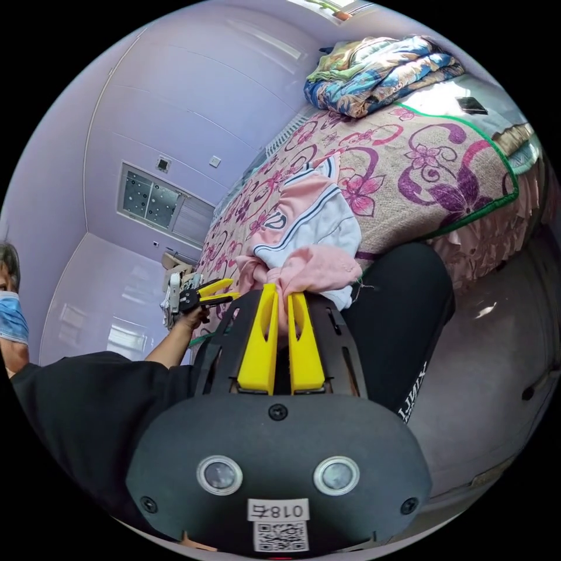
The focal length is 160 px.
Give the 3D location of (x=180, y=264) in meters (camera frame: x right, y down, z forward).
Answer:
(-1.909, -0.405, 2.727)

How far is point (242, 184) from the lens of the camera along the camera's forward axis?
1349 mm

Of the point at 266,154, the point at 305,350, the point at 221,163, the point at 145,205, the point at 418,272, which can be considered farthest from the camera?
the point at 145,205

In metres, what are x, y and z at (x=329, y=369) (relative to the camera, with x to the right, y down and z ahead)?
(0.020, 0.035, 0.063)

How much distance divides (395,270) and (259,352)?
0.249 m

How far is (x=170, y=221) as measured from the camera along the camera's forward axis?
2.132 metres

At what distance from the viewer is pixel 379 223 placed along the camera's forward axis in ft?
0.807

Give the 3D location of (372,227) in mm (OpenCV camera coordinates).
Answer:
(161, -105, 257)

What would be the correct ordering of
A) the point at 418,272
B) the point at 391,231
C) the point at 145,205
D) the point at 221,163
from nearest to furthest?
the point at 418,272
the point at 391,231
the point at 221,163
the point at 145,205

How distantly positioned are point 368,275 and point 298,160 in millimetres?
650

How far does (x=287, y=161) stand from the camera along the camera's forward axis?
2.266ft

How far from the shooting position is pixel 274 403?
0.047 metres

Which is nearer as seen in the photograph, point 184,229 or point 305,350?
point 305,350

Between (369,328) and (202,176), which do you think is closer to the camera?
(369,328)

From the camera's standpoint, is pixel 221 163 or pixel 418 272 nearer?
pixel 418 272

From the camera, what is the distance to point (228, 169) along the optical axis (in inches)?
62.09

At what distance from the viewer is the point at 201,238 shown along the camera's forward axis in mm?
2524

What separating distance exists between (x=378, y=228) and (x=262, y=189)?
2.444 ft

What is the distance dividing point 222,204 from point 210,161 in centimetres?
54.9

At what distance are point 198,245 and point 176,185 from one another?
3.817 feet

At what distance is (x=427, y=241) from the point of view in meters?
0.213

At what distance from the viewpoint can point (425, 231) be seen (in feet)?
0.664

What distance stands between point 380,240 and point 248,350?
277 millimetres
